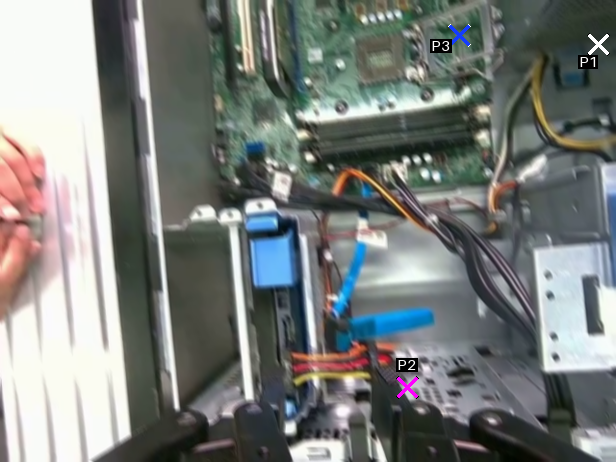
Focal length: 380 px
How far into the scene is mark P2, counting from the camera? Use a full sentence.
In this image, the depth of mark P2 is roughly 28.2 centimetres.

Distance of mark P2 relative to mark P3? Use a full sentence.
As the crow flies, mark P3 to mark P2 is 29.4 centimetres.

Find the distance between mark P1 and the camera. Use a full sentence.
Mark P1 sits 29.3 centimetres from the camera.

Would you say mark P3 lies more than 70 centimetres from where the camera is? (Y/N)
N

